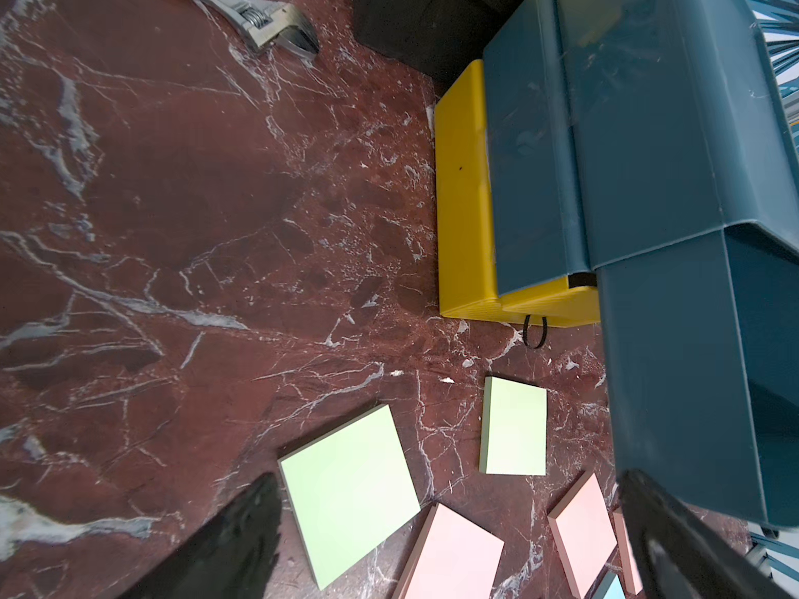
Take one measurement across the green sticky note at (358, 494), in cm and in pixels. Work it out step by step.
True span: about 7.9 cm
Opposite edges: (295, 515), (410, 478)
Apparent span = sqrt((410 - 295)^2 + (515 - 478)^2) = 121 px
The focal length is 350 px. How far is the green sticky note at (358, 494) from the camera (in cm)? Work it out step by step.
Depth = focal length * true span / apparent span = 350 * 7.9 / 121 = 22.9 cm
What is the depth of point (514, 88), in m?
0.26
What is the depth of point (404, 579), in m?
0.25
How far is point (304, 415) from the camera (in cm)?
23.3
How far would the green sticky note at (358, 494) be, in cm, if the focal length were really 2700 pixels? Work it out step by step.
Depth = focal length * true span / apparent span = 2700 * 7.9 / 121 = 176.3 cm
